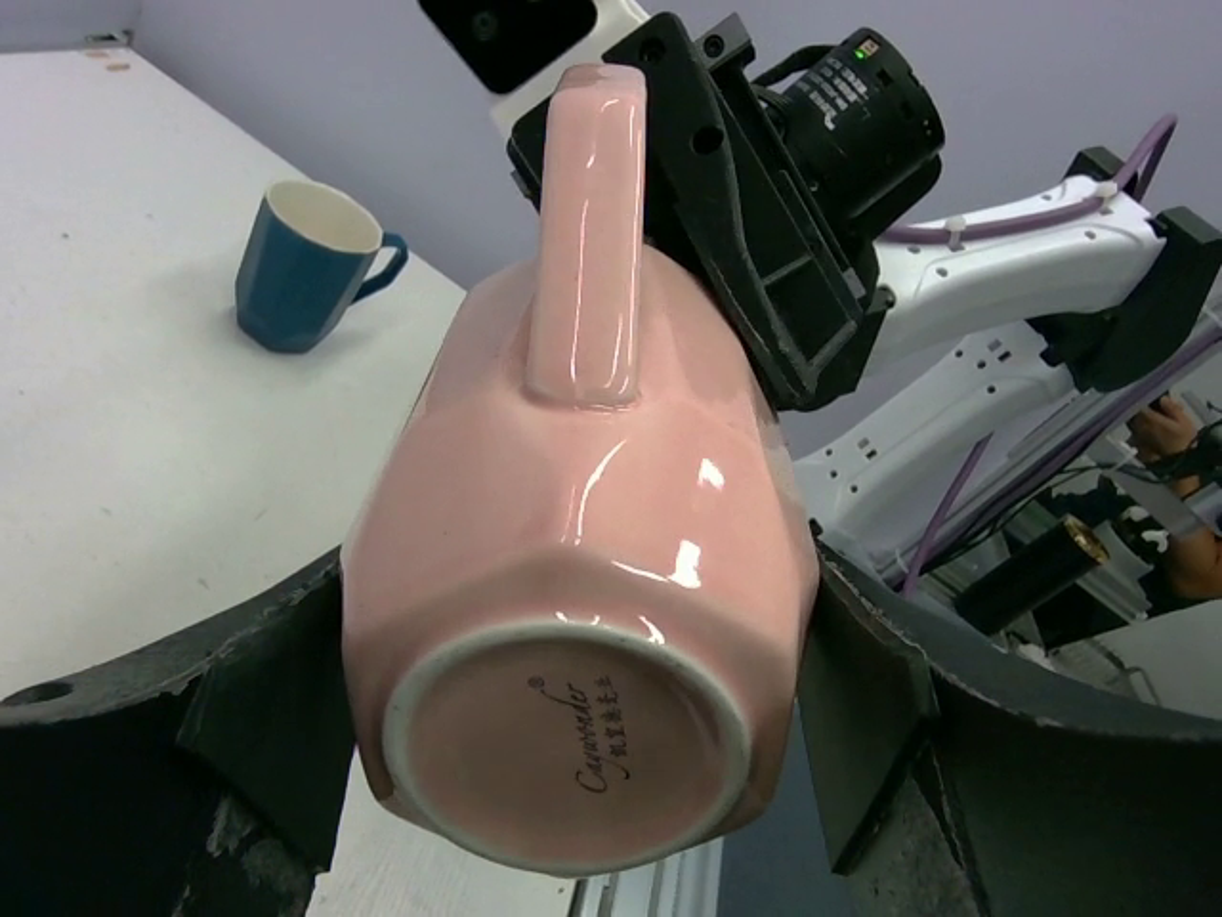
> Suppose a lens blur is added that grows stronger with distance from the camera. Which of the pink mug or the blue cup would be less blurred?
the pink mug
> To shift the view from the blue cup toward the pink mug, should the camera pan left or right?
right
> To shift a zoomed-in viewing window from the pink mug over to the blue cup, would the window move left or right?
left
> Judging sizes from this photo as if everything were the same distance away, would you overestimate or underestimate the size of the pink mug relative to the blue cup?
overestimate
